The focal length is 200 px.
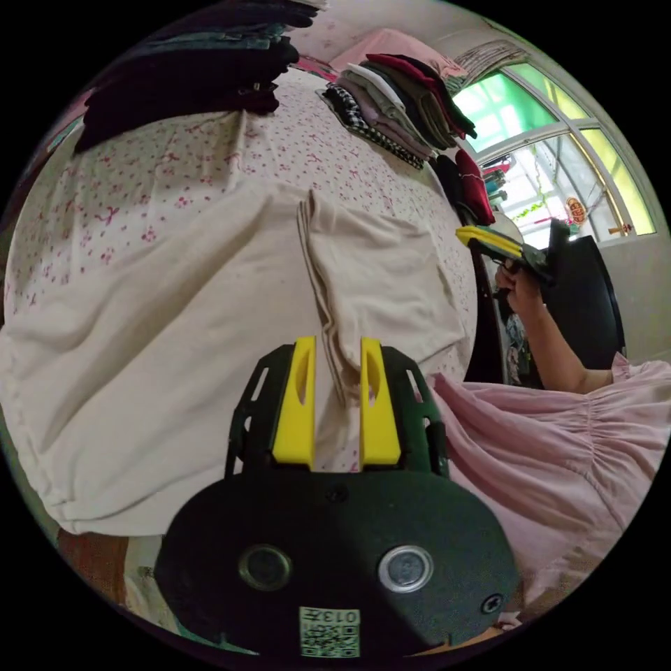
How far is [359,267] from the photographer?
0.273m

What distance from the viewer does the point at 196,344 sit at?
0.152m

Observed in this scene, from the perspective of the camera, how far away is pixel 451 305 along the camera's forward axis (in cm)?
42.6

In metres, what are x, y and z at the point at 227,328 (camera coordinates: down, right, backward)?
(-0.013, -0.106, -0.172)

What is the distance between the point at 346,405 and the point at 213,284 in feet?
0.636

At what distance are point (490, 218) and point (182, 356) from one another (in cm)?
120.8

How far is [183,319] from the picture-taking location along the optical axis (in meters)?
0.143

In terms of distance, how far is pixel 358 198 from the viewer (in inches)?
11.99

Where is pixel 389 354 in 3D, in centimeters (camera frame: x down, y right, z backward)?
(0.7, 2.8, -10.5)

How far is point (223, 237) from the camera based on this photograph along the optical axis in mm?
145

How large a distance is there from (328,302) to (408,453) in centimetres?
19.3

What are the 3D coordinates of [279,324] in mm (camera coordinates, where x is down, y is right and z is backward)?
(-18, -61, -198)

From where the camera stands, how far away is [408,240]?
36.2 cm

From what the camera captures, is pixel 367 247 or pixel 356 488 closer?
pixel 356 488

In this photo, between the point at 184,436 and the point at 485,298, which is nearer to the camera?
the point at 184,436

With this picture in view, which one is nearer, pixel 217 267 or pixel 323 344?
pixel 217 267

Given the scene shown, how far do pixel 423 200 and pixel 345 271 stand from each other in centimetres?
48.0

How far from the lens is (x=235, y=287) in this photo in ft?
0.581

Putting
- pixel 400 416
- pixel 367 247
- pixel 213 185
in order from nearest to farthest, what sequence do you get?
pixel 400 416 < pixel 213 185 < pixel 367 247

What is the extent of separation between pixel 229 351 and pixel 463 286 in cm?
65.0

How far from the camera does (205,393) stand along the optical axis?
0.151 m

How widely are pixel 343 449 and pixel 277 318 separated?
0.174 metres

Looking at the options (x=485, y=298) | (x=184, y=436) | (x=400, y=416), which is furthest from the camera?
(x=485, y=298)
